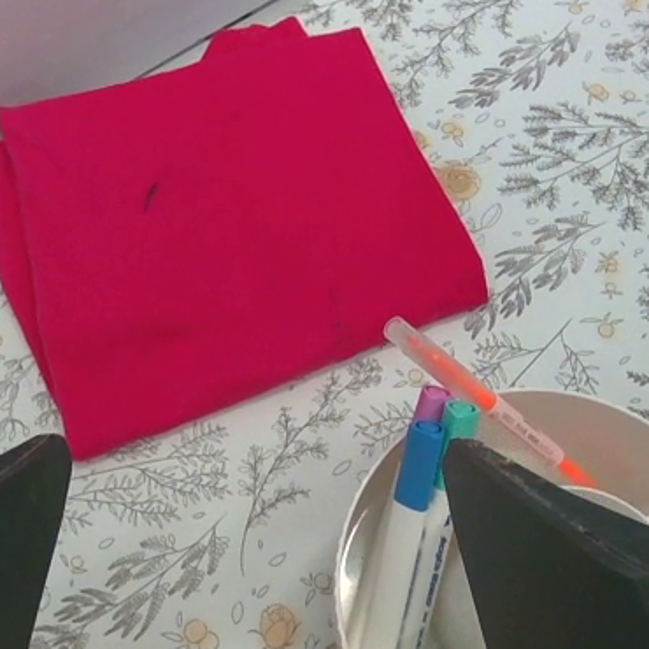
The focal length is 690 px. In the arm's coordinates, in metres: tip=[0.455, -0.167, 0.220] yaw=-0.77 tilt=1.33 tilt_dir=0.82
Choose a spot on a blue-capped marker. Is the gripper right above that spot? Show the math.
Blue-capped marker: at (402, 521)
Spot straight below the gripper: (278, 589)
Offset right in the picture ≈ 0.046 m
Offset up in the picture ≈ 0.010 m
Picture right, in the arm's axes = (cos(yaw), sin(yaw)) = (cos(-0.77), sin(-0.77)) = (0.718, -0.696)
Picture up, in the arm's axes = (-sin(yaw), cos(yaw)) = (0.696, 0.718)
Move = offset right * picture right + offset up * picture up = 0.046 * (0.718, -0.696) + 0.010 * (0.696, 0.718) = (0.040, -0.025) m
New position = tip + move = (0.455, -0.167) + (0.040, -0.025) = (0.495, -0.192) m
Distance to move = sqrt(0.040^2 + (-0.025)^2) = 0.047 m
Lined up (within 0.02 m)? 0.047 >= 0.02, so no
